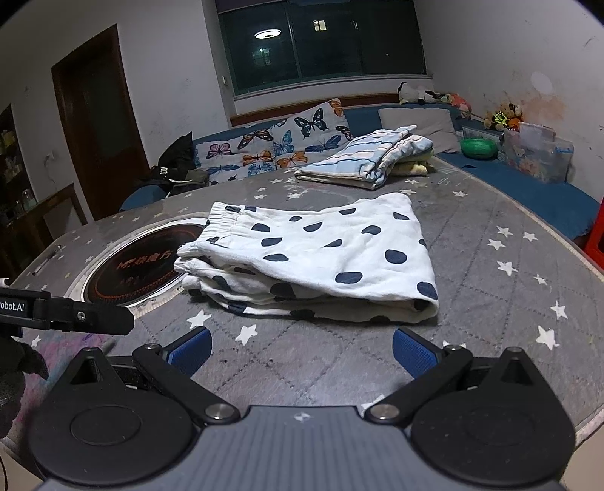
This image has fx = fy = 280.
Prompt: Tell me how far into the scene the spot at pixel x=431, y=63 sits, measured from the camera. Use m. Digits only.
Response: 2.245

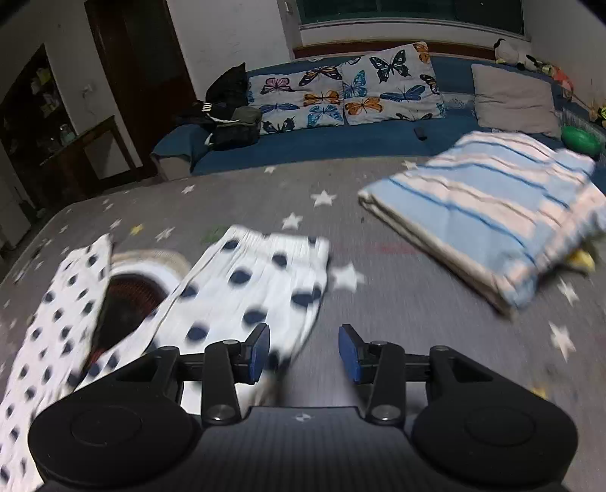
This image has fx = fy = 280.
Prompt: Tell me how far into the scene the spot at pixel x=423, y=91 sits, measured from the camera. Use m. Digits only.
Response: 1.316

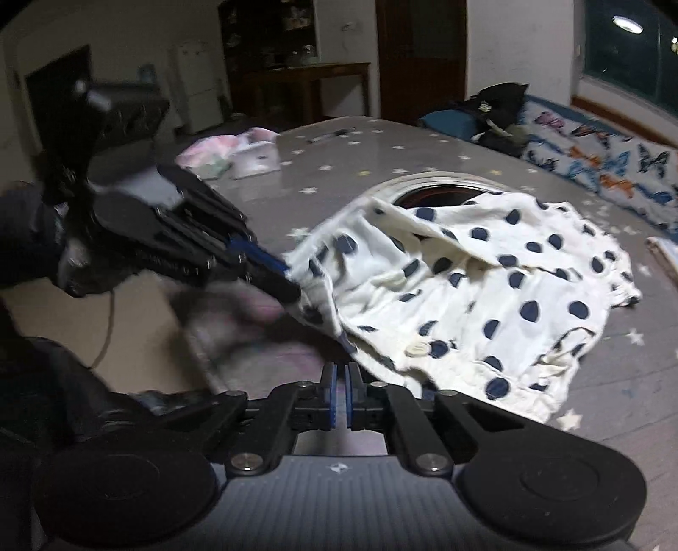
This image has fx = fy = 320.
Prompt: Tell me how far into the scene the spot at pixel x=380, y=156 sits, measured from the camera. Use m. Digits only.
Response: 0.622

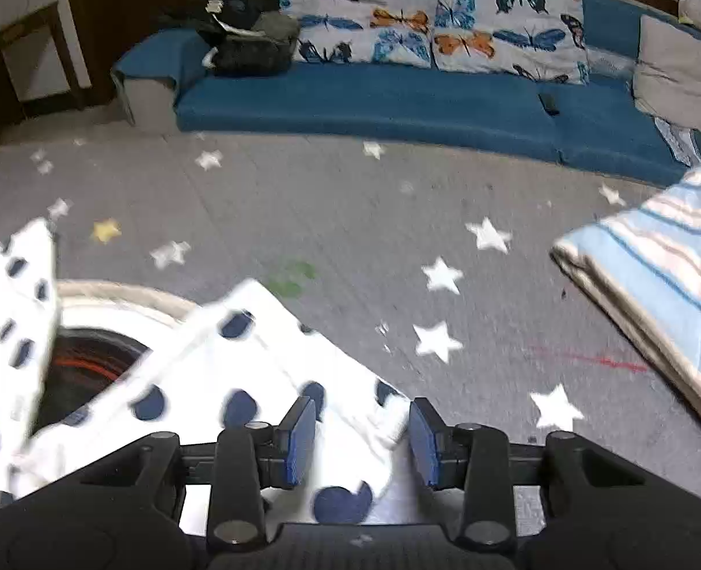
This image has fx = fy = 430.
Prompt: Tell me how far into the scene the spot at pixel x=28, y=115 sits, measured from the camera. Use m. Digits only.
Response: 2.319

